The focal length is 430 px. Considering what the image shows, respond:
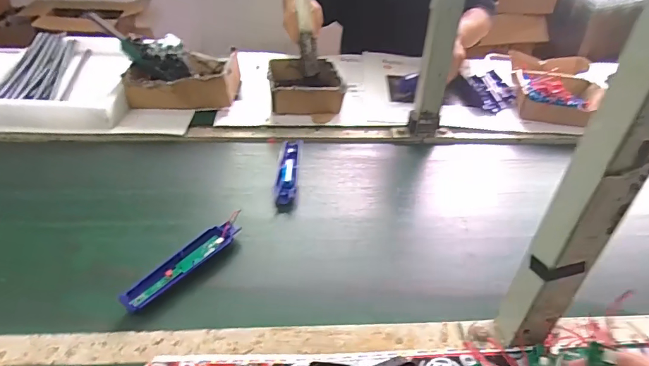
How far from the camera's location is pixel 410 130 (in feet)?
2.787

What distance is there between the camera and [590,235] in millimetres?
367

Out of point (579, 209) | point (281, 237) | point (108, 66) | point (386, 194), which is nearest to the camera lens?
point (579, 209)

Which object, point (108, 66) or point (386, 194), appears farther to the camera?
point (108, 66)

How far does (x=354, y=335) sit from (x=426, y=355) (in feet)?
0.267

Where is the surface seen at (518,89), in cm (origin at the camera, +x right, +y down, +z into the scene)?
(43.3, -20.9, 95.5)

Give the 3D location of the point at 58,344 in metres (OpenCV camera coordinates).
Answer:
(-0.283, 0.172, 0.455)

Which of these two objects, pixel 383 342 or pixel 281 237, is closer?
pixel 383 342

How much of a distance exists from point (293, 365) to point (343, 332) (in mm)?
73

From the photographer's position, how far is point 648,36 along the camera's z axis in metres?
0.284

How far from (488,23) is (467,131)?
39.9 centimetres

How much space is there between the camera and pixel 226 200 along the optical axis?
675 mm

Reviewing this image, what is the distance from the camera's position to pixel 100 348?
0.455 metres

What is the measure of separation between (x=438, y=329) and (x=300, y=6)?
0.718 m

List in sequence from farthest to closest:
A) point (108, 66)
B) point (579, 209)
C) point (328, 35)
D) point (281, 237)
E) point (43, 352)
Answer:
point (328, 35)
point (108, 66)
point (281, 237)
point (43, 352)
point (579, 209)

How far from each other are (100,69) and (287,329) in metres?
0.817

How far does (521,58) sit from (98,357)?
115.9 centimetres

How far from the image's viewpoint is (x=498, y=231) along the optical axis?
616 millimetres

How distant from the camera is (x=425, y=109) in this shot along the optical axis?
2.643 ft

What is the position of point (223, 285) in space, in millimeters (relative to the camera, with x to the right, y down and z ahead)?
(-131, 132, 551)

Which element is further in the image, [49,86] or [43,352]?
[49,86]

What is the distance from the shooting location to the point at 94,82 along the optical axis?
944mm

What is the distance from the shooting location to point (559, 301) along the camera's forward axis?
0.421 metres
